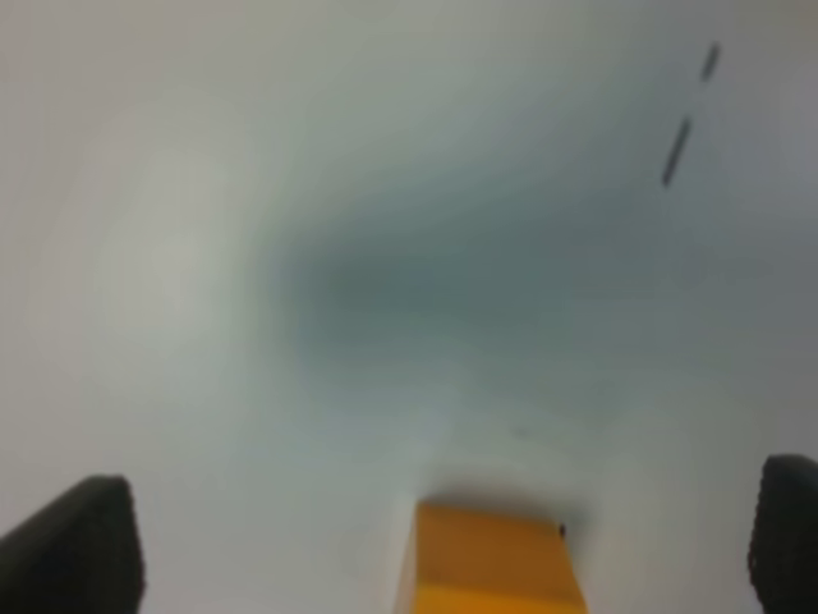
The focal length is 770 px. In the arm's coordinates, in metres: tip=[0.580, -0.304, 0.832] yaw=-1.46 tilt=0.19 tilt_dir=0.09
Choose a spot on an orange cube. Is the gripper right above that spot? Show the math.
Orange cube: pixel (492, 569)
Going straight down, the gripper lands at: (423, 376)
Gap right in the picture ≈ 0.016 m
Gap up in the picture ≈ -0.045 m
Picture right, in the arm's axes = (cos(yaw), sin(yaw)) = (cos(-1.46), sin(-1.46)) = (0.111, -0.994)
Picture up, in the arm's axes = (-sin(yaw), cos(yaw)) = (0.994, 0.111)
Move = gap right × picture right + gap up × picture up = 0.016 × (0.111, -0.994) + (-0.045) × (0.994, 0.111) = (-0.043, -0.021) m
Goal = tip + move = (0.580, -0.304) + (-0.043, -0.021) = (0.537, -0.325) m
Distance to move = √((-0.043)² + (-0.021)²) = 0.048 m
Lined up (within 0.02 m)? 0.048 ≥ 0.02, so no
